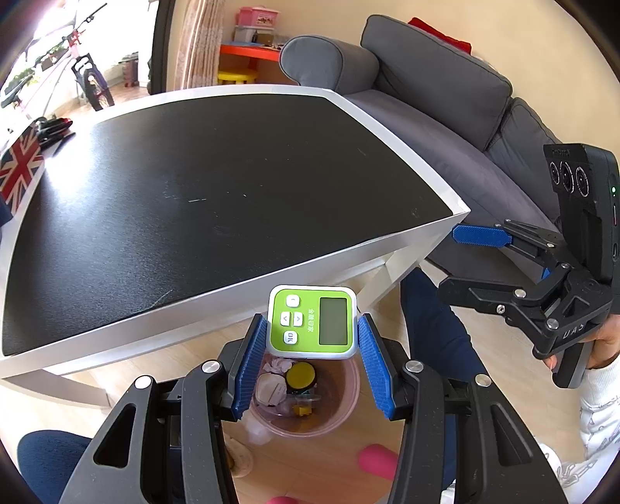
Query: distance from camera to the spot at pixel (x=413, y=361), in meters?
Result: Close to 0.078 meters.
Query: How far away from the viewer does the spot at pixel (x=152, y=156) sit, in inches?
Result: Roughly 9.4 inches.
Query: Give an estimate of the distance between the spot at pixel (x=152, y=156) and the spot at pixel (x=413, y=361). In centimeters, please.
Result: Approximately 34.6 centimeters.
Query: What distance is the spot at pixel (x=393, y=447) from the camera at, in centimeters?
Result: The depth is 49.2 centimeters.
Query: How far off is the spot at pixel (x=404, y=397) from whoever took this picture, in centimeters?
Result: Roughly 6.7 centimeters from the viewpoint.
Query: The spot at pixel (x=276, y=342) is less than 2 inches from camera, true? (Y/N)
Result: N
